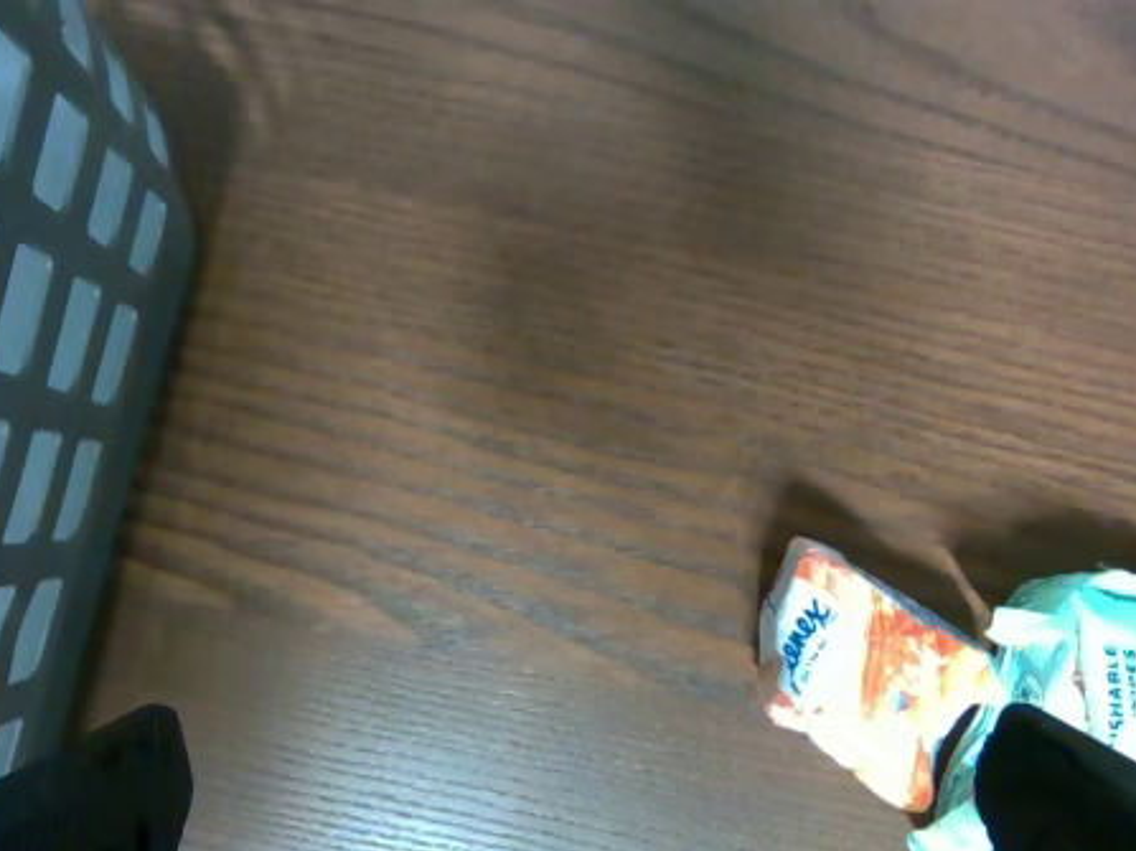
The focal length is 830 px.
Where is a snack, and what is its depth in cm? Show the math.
Pixel: (875, 676)
Opposite edges: (816, 740), (908, 599)
Apparent span = sqrt((908 - 816)**2 + (740 - 599)**2) = 168 px
True span ~ 4.7 cm
Depth = focal length * true span / apparent span = 830 * 4.7 / 168 = 23.2 cm
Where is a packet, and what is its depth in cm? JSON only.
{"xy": [1101, 633], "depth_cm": 22.3}
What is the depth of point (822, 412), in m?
0.269
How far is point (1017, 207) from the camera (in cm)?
27.7
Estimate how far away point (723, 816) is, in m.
0.256
